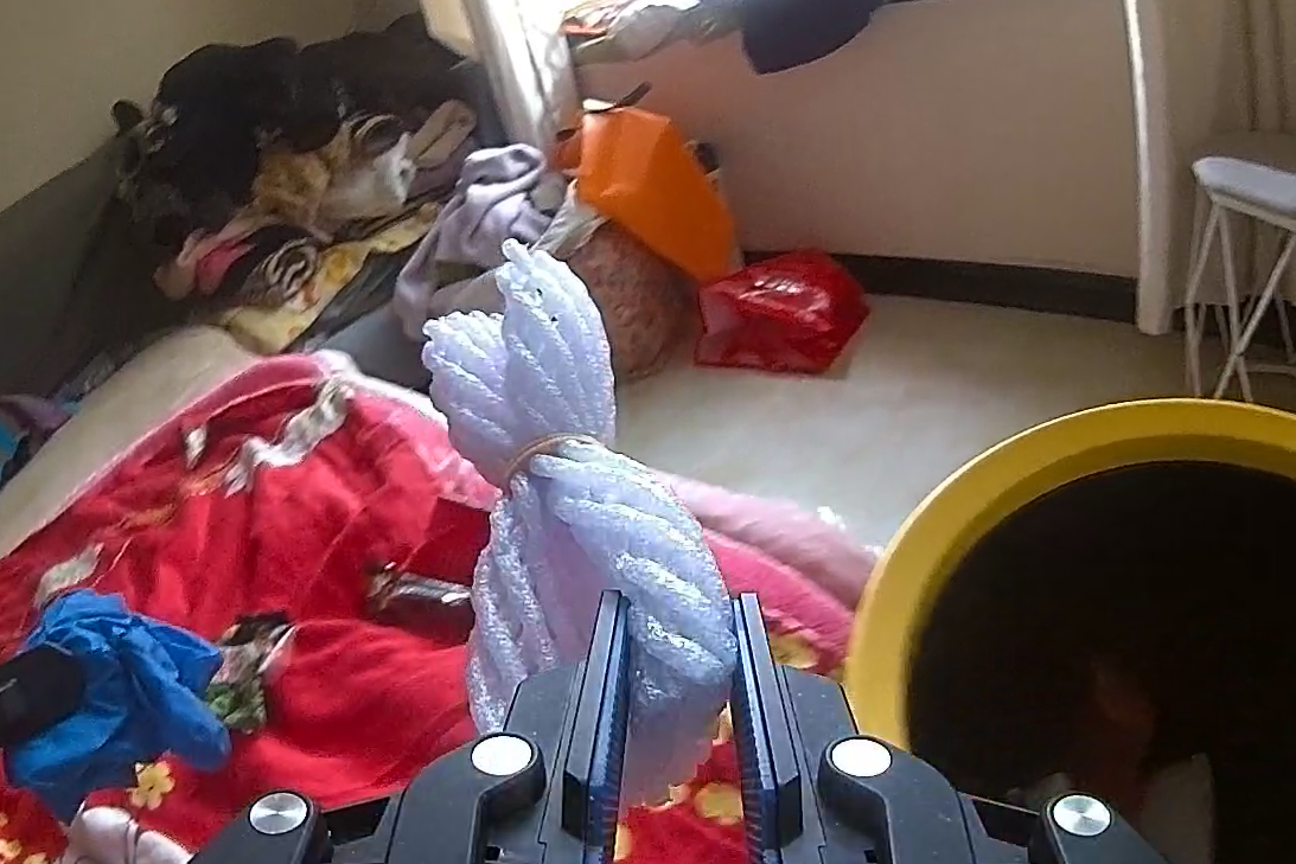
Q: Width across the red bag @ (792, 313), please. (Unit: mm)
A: Edge to edge, the red bag @ (792, 313) spans 352 millimeters.
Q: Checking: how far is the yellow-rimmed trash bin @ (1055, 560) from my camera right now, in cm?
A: The range from the camera to the yellow-rimmed trash bin @ (1055, 560) is 28.4 centimeters.
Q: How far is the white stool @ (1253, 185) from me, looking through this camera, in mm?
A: In this image, the depth of the white stool @ (1253, 185) is roughly 634 millimeters.
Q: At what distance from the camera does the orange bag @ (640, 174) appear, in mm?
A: The estimated depth of the orange bag @ (640, 174) from the camera is 1417 millimeters.
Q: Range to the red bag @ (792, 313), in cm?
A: The distance between the lens and the red bag @ (792, 313) is 141.0 centimeters.
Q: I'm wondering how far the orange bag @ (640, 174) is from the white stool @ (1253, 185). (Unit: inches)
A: Measured in 3D, the distance from the white stool @ (1253, 185) to the orange bag @ (640, 174) is 44.2 inches.
